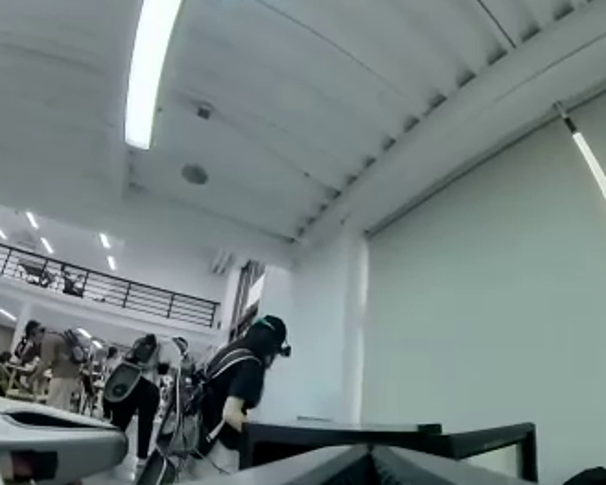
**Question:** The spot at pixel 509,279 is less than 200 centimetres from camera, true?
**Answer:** yes

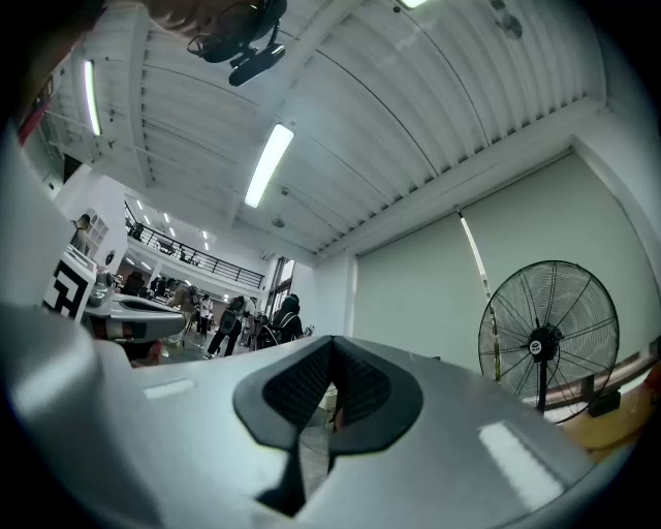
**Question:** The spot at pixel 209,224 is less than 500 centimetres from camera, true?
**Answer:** yes

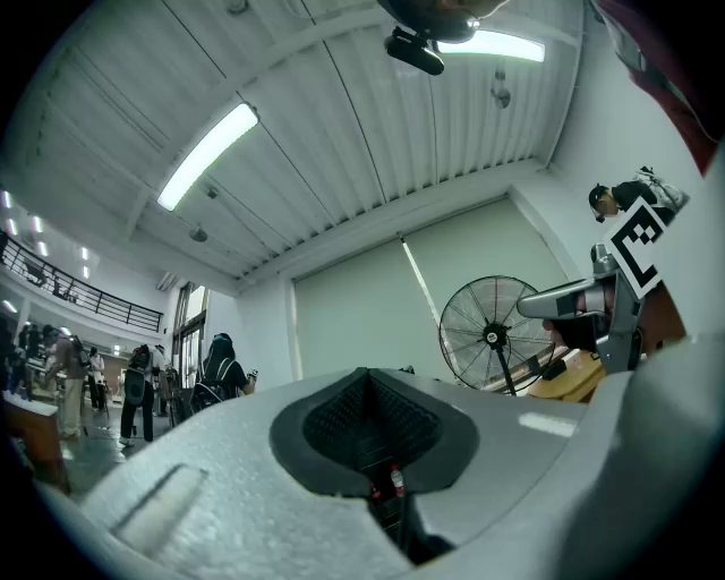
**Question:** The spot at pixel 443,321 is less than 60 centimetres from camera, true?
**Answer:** no

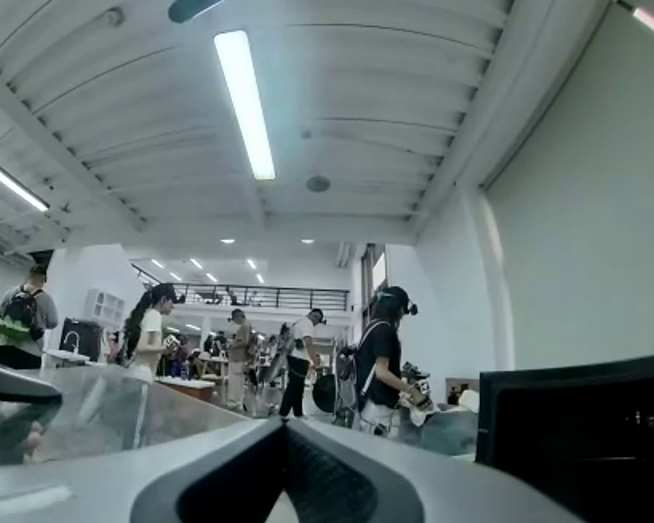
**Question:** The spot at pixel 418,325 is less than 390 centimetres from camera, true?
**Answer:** yes

